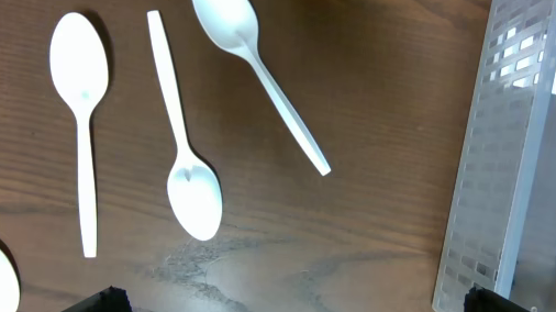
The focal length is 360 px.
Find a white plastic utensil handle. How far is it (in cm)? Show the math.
Pixel: (87, 180)
Edges: (85, 114), (88, 257)
Span in the image = sqrt((88 - 85)^2 + (257 - 114)^2) = 143 px
Physical span ≈ 10.3 cm
Distance from the camera = focal length * physical span / span in the image = 360 * 10.3 / 143 = 25.9 cm
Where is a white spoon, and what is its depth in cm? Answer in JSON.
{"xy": [221, 4], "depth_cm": 25.3}
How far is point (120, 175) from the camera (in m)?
0.257
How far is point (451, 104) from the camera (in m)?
0.283
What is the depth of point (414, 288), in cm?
28.8
